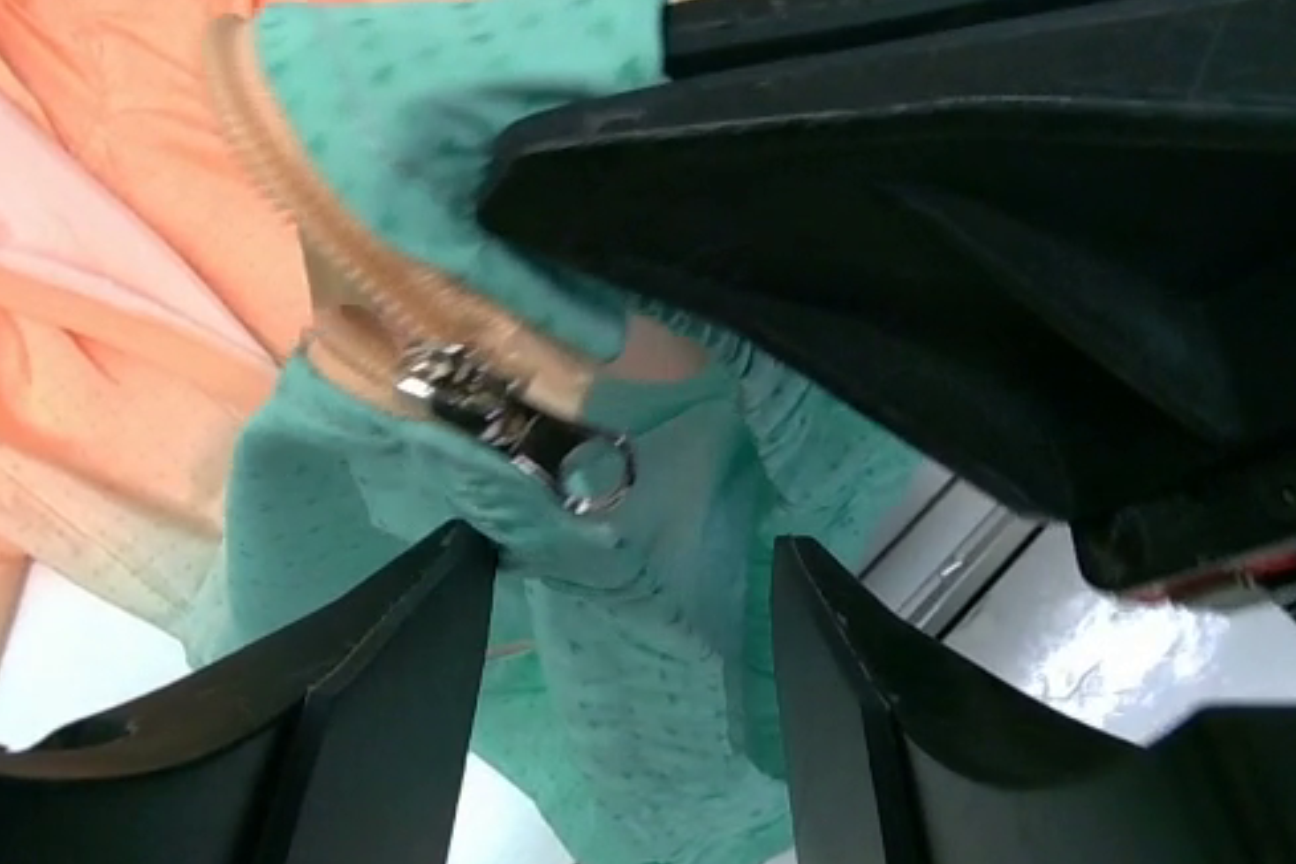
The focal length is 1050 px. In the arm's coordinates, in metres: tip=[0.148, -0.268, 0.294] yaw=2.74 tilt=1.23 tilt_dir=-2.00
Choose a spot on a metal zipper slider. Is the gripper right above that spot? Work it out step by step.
Metal zipper slider: pixel (515, 417)
Where the gripper would land: (625, 547)
Offset right in the picture ≈ -0.014 m
Offset up in the picture ≈ 0.004 m
Picture right, in the arm's axes = (cos(yaw), sin(yaw)) = (cos(2.74), sin(2.74)) = (-0.920, 0.391)
Picture up, in the arm's axes = (-sin(yaw), cos(yaw)) = (-0.391, -0.920)
Move = offset right * picture right + offset up * picture up = -0.014 * (-0.920, 0.391) + 0.004 * (-0.391, -0.920) = (0.011, -0.009) m
Goal = tip + move = (0.148, -0.268) + (0.011, -0.009) = (0.159, -0.277) m
Length of the move = sqrt(0.011^2 + (-0.009)^2) = 0.014 m
Lined up (within 0.02 m)? 0.014 < 0.02, so yes
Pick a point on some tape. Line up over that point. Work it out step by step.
Tape: pixel (282, 184)
Where the gripper would land: (625, 547)
Offset right in the picture ≈ -0.036 m
Offset up in the picture ≈ 0.021 m
Picture right, in the arm's axes = (cos(yaw), sin(yaw)) = (cos(2.74), sin(2.74)) = (-0.920, 0.391)
Picture up, in the arm's axes = (-sin(yaw), cos(yaw)) = (-0.391, -0.920)
Move = offset right * picture right + offset up * picture up = -0.036 * (-0.920, 0.391) + 0.021 * (-0.391, -0.920) = (0.025, -0.033) m
Goal = tip + move = (0.148, -0.268) + (0.025, -0.033) = (0.173, -0.301) m
Length of the move = sqrt(0.025^2 + (-0.033)^2) = 0.041 m
Lined up before the move (within 0.02 m)? 0.041 >= 0.02, so no
